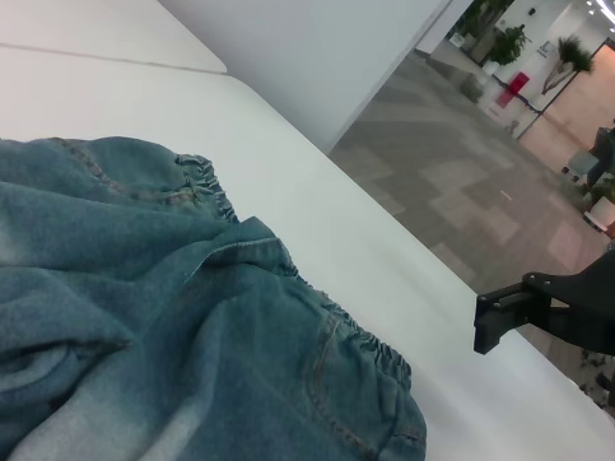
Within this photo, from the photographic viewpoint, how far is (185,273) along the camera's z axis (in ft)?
1.390

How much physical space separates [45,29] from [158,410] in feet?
1.366

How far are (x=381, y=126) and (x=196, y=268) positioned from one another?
12.372ft

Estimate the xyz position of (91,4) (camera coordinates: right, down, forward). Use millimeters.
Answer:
(-219, -230, 791)

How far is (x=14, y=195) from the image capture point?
1.248ft

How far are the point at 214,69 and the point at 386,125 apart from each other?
3.425m

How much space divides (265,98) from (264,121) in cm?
10.8

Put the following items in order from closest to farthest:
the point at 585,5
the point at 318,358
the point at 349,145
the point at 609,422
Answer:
the point at 318,358
the point at 609,422
the point at 349,145
the point at 585,5

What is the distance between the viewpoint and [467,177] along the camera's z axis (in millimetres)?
4501

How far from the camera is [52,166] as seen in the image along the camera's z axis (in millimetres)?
448

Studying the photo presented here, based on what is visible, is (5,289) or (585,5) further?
(585,5)

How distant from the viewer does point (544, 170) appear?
5932mm

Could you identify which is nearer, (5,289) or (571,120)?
(5,289)

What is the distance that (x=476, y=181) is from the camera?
4.594 m

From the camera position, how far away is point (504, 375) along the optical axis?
0.706 metres

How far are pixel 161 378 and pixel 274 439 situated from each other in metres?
0.067

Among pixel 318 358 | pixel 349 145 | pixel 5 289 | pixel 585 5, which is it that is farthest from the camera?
pixel 585 5

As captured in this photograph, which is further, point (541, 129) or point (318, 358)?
point (541, 129)

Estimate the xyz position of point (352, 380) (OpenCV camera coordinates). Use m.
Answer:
(0.029, 0.097, 0.504)

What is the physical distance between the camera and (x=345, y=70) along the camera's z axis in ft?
2.984

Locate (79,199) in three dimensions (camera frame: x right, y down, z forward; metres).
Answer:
(-0.119, -0.017, 0.412)

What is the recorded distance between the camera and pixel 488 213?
162.62 inches

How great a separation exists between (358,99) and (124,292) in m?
0.567
